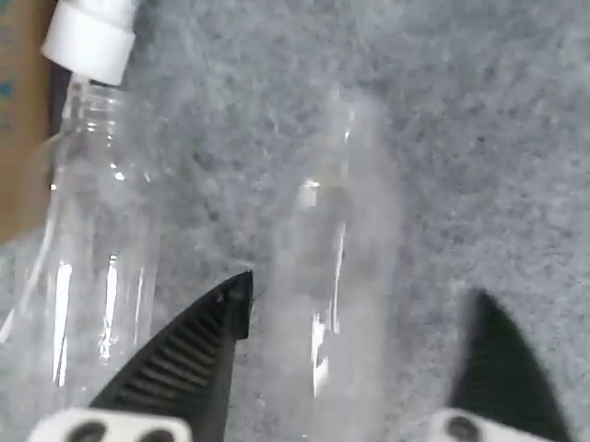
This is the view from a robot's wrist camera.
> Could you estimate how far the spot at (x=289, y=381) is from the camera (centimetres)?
about 17.7 centimetres
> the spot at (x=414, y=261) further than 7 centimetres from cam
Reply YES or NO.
YES
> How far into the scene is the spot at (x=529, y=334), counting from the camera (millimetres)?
about 180 millimetres
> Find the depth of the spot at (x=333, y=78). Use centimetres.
about 14.6 centimetres
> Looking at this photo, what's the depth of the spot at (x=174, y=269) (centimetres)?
about 16.0 centimetres
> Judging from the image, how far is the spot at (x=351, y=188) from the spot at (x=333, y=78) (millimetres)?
about 40 millimetres
